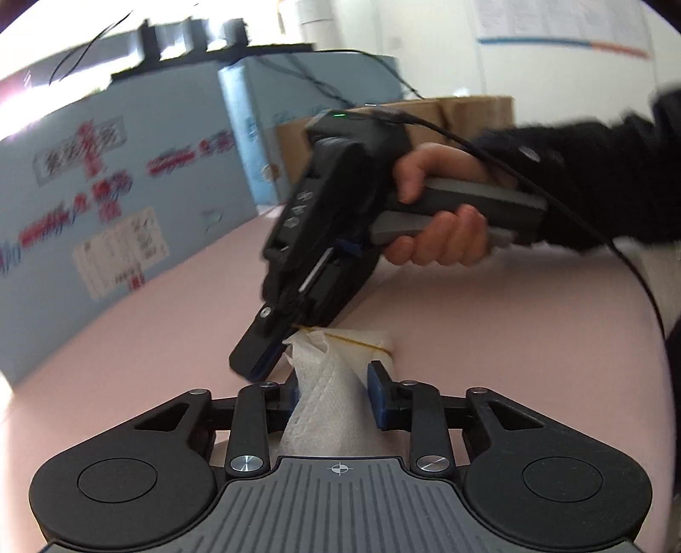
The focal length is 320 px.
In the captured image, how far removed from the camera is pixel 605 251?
23.4 centimetres

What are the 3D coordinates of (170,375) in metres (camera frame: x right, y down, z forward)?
(-0.130, 0.062, 0.211)

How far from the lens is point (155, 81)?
12.10 inches

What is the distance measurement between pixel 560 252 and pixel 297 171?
1.377ft

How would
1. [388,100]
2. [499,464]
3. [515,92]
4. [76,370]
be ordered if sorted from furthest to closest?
[515,92] > [388,100] > [76,370] > [499,464]

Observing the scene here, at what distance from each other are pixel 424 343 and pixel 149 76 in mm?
467

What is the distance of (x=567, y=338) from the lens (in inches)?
6.44

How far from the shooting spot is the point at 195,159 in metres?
0.396

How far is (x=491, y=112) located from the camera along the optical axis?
33.8cm

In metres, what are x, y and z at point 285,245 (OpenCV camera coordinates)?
(-0.030, -0.026, 0.167)

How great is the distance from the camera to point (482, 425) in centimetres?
7.3

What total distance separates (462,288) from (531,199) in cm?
8.8

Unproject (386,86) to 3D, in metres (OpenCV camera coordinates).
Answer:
(0.110, -0.507, 0.652)

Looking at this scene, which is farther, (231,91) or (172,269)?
(231,91)

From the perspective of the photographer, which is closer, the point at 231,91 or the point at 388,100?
the point at 231,91

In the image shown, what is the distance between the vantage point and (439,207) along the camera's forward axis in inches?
7.70

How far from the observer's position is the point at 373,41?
1.761 metres

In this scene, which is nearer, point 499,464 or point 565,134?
point 499,464

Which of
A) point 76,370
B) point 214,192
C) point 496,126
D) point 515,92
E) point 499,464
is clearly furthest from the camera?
point 515,92

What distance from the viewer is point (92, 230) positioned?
0.302 metres

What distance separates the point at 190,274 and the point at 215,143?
20.7 cm

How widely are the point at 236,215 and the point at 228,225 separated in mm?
23

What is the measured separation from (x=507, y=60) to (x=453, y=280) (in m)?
2.051
